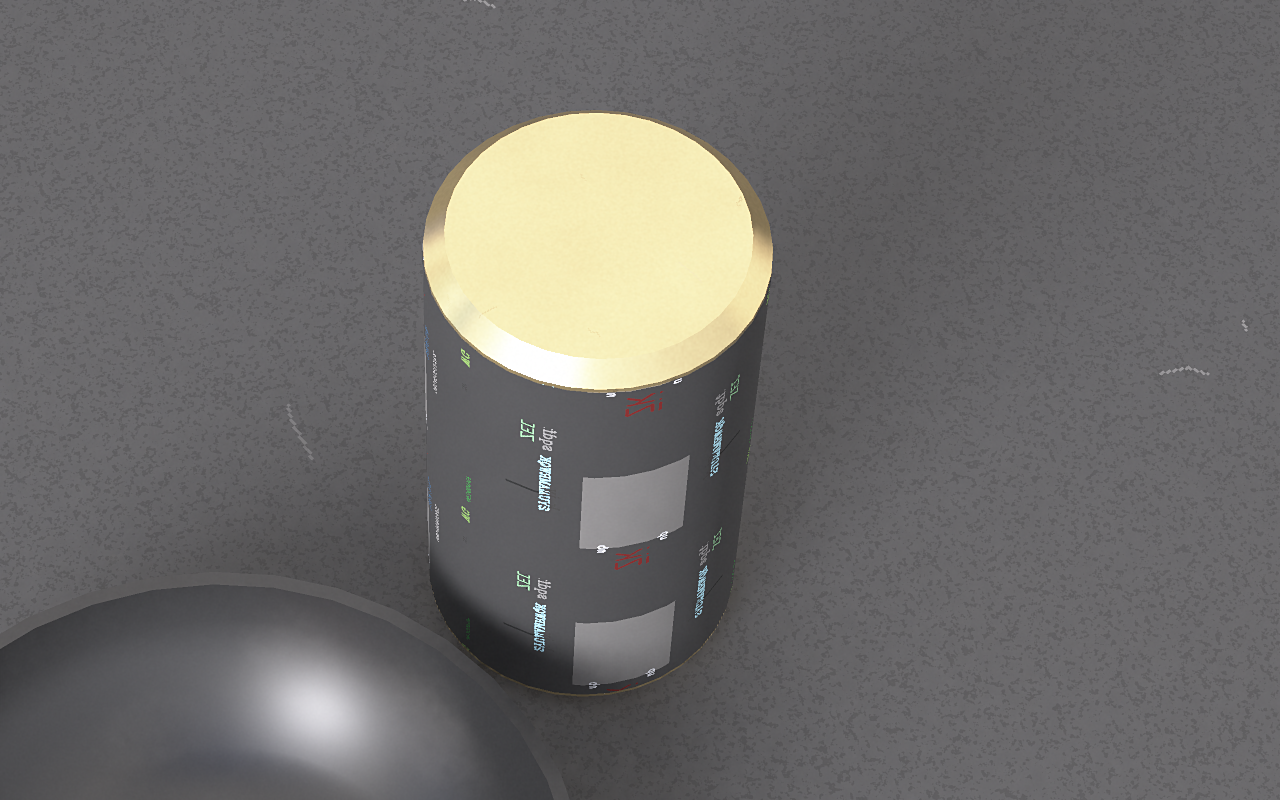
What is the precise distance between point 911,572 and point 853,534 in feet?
0.05

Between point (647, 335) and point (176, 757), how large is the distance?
0.489ft

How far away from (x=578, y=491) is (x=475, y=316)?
45 millimetres

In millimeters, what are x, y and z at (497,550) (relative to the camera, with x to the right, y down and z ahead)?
(-28, 30, 660)

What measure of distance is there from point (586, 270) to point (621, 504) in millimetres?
50

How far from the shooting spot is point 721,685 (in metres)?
0.70

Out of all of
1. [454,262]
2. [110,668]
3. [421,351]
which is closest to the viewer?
[454,262]

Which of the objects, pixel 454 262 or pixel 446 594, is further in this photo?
pixel 446 594

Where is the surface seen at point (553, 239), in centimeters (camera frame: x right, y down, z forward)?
(-1.6, -3.0, 61.8)

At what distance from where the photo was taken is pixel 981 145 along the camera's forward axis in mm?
793

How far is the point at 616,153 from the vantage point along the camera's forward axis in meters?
0.63

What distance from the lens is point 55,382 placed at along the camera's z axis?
0.74m

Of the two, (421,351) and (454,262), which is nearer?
(454,262)

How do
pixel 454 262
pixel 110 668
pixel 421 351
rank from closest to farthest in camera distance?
pixel 454 262, pixel 110 668, pixel 421 351

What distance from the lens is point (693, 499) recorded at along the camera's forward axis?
2.124 ft

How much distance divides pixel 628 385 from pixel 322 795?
5.09 inches

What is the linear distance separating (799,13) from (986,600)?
0.562 feet

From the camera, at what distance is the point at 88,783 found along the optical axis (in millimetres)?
676

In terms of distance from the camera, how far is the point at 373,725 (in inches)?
26.67

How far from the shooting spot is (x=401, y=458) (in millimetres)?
735

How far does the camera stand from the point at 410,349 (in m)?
0.75

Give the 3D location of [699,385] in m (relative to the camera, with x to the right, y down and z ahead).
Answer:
(0.011, -0.003, 0.614)
